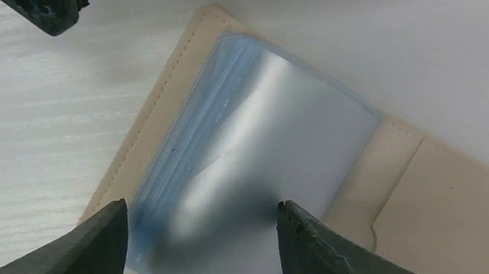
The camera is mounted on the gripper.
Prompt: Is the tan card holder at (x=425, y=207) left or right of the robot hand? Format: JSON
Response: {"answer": "right"}

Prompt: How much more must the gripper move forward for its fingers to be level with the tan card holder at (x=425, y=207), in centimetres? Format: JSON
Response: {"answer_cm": 1.2}

